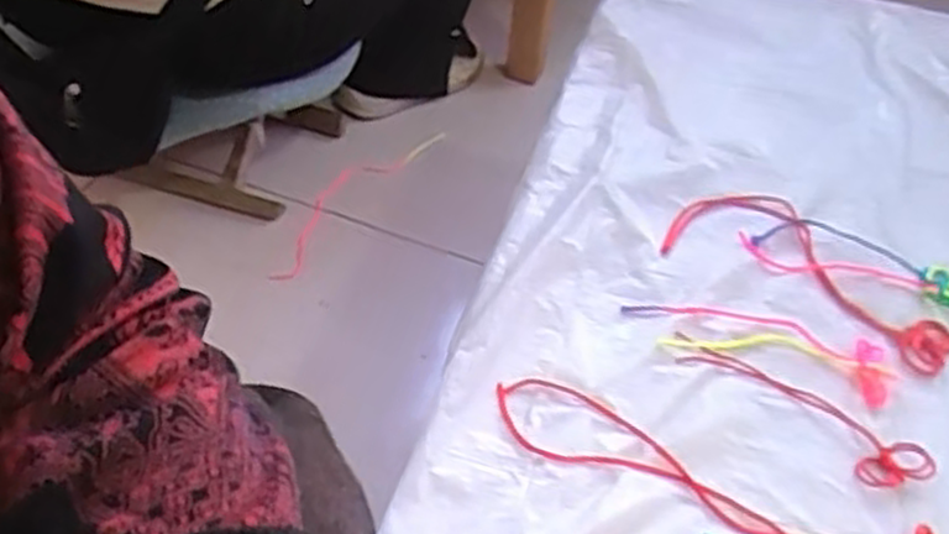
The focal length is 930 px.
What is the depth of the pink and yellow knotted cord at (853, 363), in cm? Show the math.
Endpoints: (622, 305), (889, 393)
True size: about 14.6 cm
Size in the image = sqrt((889 - 622)^2 + (393 - 305)^2) = 281 px
Distance = focal length * true size / size in the image = 930 * 14.6 / 281 = 48.3 cm
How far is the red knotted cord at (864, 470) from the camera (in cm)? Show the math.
Endpoints: (678, 359), (924, 480)
True size: about 13.4 cm
Size in the image = sqrt((924 - 678)^2 + (480 - 359)^2) = 274 px
Distance = focal length * true size / size in the image = 930 * 13.4 / 274 = 45.5 cm
